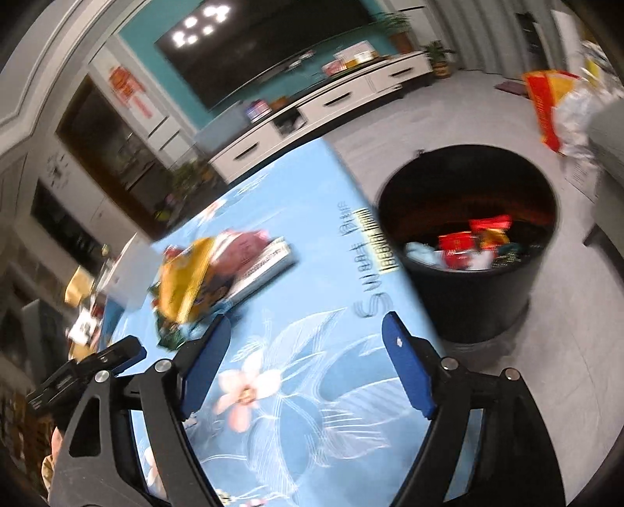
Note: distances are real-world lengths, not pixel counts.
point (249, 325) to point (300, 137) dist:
1.8 metres
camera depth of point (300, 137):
1.8 metres
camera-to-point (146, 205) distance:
2.7 metres
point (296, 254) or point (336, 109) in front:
Point (296, 254)
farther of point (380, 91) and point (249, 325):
Point (380, 91)
